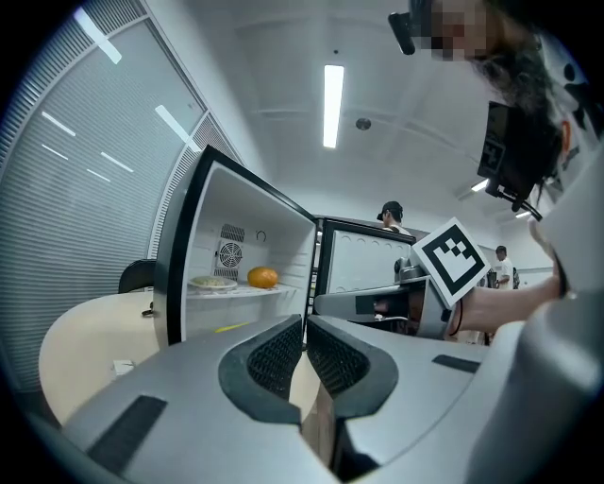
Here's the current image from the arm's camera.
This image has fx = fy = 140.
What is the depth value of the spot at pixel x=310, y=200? Around 273 cm.
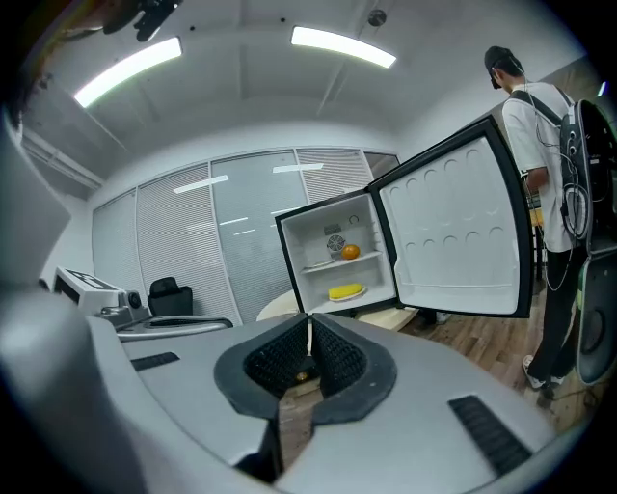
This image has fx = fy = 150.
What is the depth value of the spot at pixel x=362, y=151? Around 202 cm.
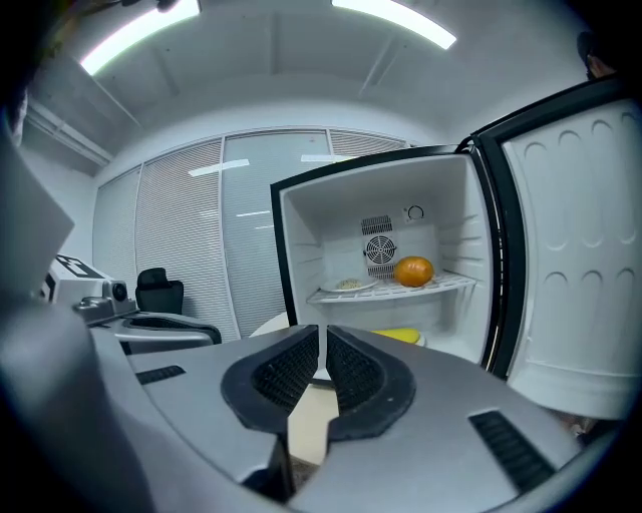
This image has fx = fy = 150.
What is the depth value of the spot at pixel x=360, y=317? Around 44 cm.
